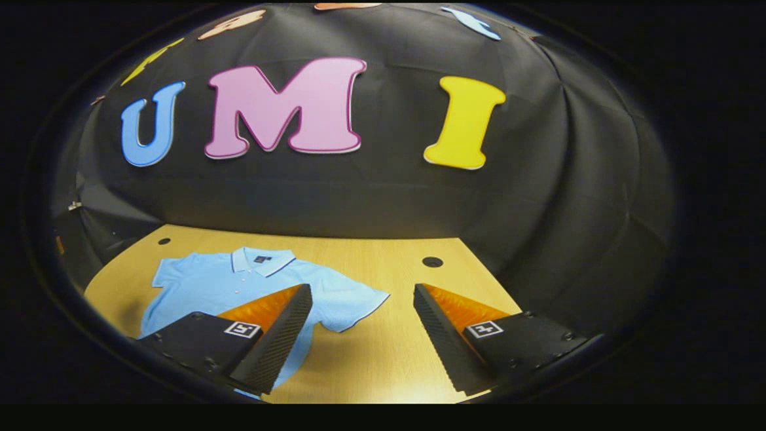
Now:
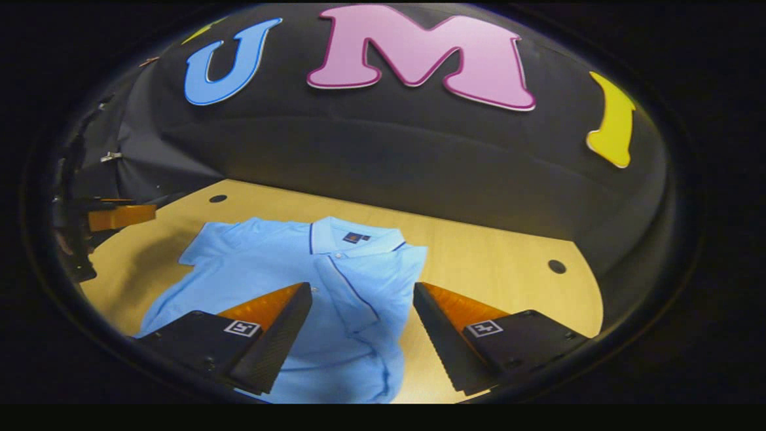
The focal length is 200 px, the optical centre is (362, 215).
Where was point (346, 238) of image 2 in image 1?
[255, 260]
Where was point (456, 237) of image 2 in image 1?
[338, 248]
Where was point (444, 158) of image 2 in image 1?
[310, 192]
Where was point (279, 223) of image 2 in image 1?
[214, 255]
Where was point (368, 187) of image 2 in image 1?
[268, 221]
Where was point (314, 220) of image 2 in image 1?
[233, 250]
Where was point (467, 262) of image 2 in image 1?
[346, 265]
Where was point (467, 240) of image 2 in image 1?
[349, 249]
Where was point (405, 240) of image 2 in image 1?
[295, 256]
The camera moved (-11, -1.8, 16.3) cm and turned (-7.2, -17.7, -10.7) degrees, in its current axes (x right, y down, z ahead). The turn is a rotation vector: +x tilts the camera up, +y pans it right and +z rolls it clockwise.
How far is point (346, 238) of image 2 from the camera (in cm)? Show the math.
Match in image 1: (255, 260)
Lens distortion: too large to triangulate
Estimated depth: about 38.0 cm
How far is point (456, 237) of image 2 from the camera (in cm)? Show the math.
Match in image 1: (338, 248)
Lens distortion: too large to triangulate
Estimated depth: about 39.3 cm
